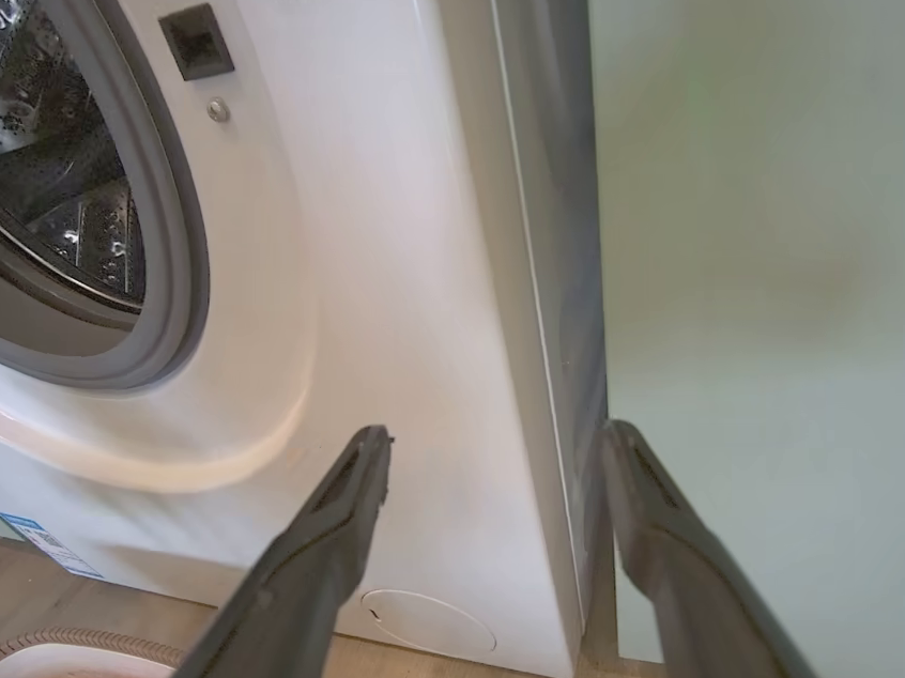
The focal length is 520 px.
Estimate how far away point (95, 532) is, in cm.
48.2
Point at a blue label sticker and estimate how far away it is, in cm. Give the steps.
Location: (49, 540)
Edge pixels: (6, 512), (97, 580)
Size in the image = √((97 − 6)² + (580 − 512)²) = 114 px
Physical size ≈ 12.3 cm
Distance = focal length × physical size ÷ size in the image = 520 × 12.3 ÷ 114 = 56.1 cm
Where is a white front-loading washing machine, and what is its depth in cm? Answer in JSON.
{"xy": [407, 291], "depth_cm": 20.9}
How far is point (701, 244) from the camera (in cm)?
17.4
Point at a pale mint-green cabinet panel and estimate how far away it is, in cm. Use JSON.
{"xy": [877, 291], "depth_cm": 16.9}
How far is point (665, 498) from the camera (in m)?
0.086
